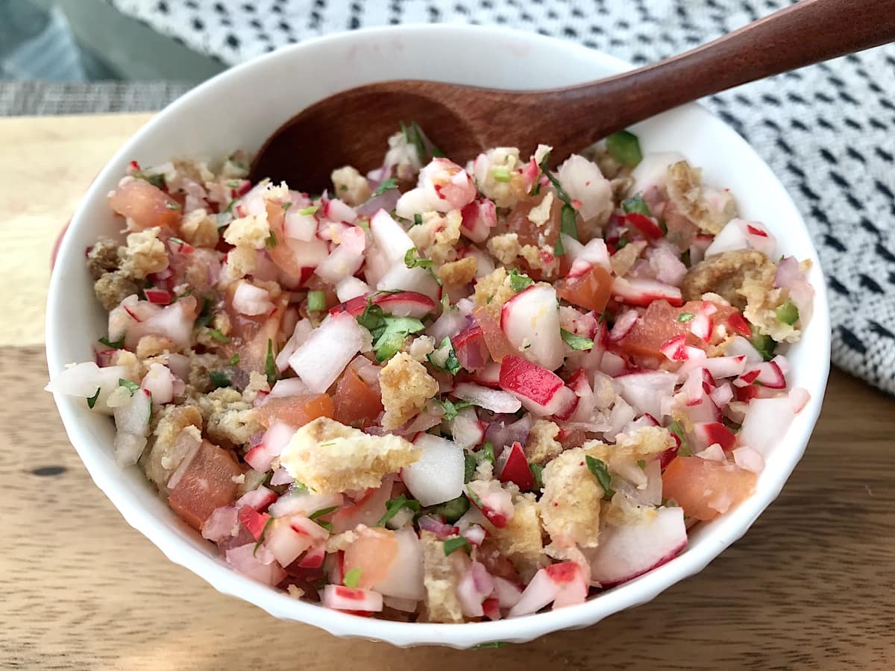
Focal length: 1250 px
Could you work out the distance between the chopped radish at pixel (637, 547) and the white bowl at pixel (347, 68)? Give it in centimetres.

12.6 cm

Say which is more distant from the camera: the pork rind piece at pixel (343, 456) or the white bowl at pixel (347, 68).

The white bowl

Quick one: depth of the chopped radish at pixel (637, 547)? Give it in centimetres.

21.4 cm

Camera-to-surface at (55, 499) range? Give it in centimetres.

25.8 cm

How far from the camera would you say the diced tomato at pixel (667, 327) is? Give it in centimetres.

23.8 cm

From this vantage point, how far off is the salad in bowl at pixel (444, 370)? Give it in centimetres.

23.1 cm

